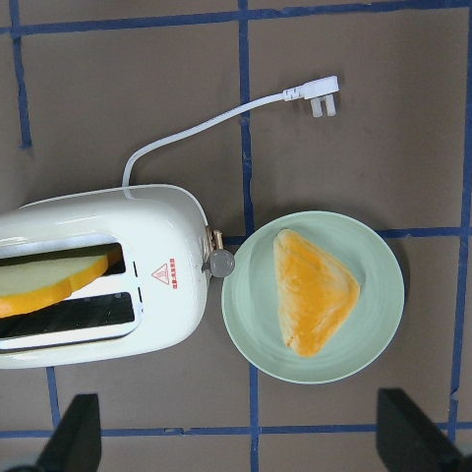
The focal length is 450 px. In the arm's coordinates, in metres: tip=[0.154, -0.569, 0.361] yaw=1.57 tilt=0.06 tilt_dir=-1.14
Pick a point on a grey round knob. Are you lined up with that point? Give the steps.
Grey round knob: at (220, 260)
Going straight down, the gripper lands at: (231, 273)
Error right in the picture ~ -0.009 m
Error up in the picture ~ 0.012 m
Picture right, in the arm's axes = (cos(yaw), sin(yaw)) = (cos(1.57), sin(1.57)) = (0.001, 1.000)
Picture up, in the arm's axes = (-sin(yaw), cos(yaw)) = (-1.000, 0.001)
Move = error right * picture right + error up * picture up = -0.009 * (0.001, 1.000) + 0.012 * (-1.000, 0.001) = (-0.012, -0.009) m
Target = tip + move = (0.154, -0.569) + (-0.012, -0.009) = (0.142, -0.578) m
Length of the move = sqrt((-0.012)**2 + (-0.009)**2) = 0.015 m
Lined up (within 0.02 m)? 0.015 < 0.02, so yes
